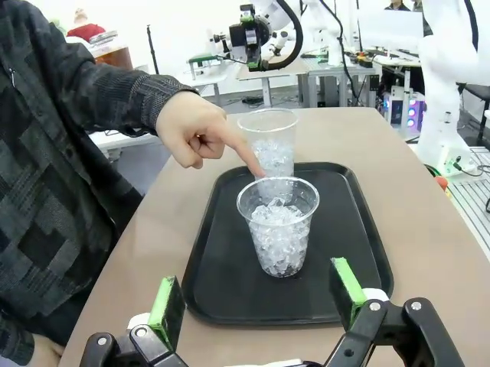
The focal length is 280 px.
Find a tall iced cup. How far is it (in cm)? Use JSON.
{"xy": [276, 227], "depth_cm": 28.4}
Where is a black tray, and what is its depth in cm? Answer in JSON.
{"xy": [227, 287], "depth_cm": 34.3}
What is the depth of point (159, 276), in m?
0.372
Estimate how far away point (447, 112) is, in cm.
58.9
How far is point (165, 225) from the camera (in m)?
0.464
